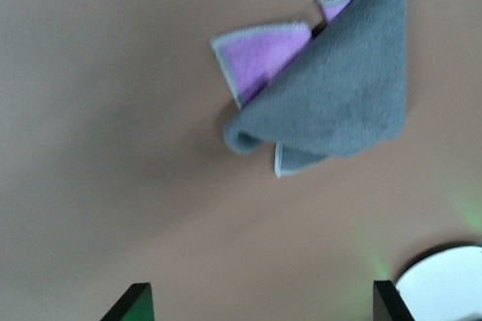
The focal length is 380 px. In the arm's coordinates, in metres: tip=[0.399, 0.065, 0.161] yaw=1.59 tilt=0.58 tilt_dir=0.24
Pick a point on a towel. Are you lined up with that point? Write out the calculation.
Towel: pixel (324, 95)
Where the gripper would land: (244, 116)
Gap right in the picture ~ 0.058 m
Gap up in the picture ~ 0.009 m
Picture right, in the arm's axes = (cos(yaw), sin(yaw)) = (cos(1.59), sin(1.59)) = (-0.019, 1.000)
Picture up, in the arm's axes = (-sin(yaw), cos(yaw)) = (-1.000, -0.019)
Move = gap right * picture right + gap up * picture up = 0.058 * (-0.019, 1.000) + 0.009 * (-1.000, -0.019) = (-0.010, 0.058) m
Target = tip + move = (0.399, 0.065) + (-0.010, 0.058) = (0.389, 0.123) m
Distance to move = sqrt((-0.010)**2 + 0.058**2) = 0.059 m
Lined up (within 0.02 m)? 0.059 >= 0.02, so no
